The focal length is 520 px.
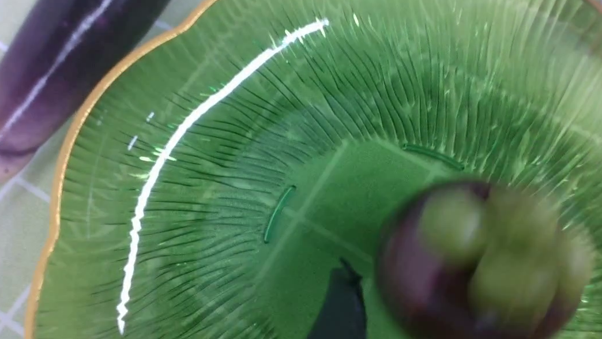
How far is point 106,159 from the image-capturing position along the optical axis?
21.1 cm

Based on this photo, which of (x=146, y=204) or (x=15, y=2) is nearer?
(x=146, y=204)

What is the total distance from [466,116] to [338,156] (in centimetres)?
6.0

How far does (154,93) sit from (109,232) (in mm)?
59

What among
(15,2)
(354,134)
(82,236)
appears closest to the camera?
(82,236)

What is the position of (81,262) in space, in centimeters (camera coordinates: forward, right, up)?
(20.1, -8.4, -3.5)

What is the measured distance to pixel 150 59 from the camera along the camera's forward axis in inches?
8.26

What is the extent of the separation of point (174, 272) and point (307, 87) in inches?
4.05

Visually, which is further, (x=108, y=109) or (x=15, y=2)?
(x=15, y=2)

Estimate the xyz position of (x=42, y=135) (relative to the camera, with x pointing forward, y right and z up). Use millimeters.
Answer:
(236, -115, 15)

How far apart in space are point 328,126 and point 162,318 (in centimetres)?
11.1

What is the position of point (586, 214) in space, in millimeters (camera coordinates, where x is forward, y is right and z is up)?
(213, 118, -18)

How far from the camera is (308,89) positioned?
0.25m

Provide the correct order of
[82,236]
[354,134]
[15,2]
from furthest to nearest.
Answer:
1. [15,2]
2. [354,134]
3. [82,236]

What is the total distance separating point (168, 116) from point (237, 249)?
6.4cm

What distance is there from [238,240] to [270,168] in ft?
0.12

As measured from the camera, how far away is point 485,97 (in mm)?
230

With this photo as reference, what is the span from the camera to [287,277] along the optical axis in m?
0.22

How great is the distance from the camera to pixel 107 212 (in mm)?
212

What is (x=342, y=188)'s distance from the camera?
0.23 meters

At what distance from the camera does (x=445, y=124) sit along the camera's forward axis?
237 millimetres

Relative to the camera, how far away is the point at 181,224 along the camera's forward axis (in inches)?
8.99
